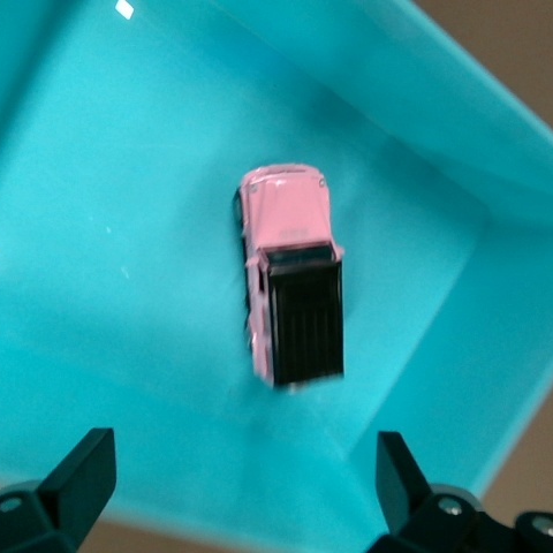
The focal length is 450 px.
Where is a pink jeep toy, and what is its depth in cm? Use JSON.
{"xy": [281, 201], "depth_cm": 24.1}
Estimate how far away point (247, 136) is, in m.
0.26
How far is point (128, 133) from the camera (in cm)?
23.8
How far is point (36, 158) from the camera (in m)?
0.23
